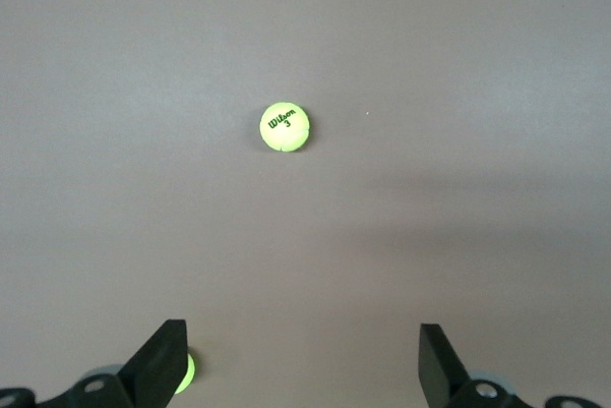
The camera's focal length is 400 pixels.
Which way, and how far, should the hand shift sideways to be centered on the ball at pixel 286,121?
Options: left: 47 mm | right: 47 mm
left: 47 mm
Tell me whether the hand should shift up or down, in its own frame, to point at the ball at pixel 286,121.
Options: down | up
up
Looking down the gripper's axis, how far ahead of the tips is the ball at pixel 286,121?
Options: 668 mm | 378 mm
378 mm
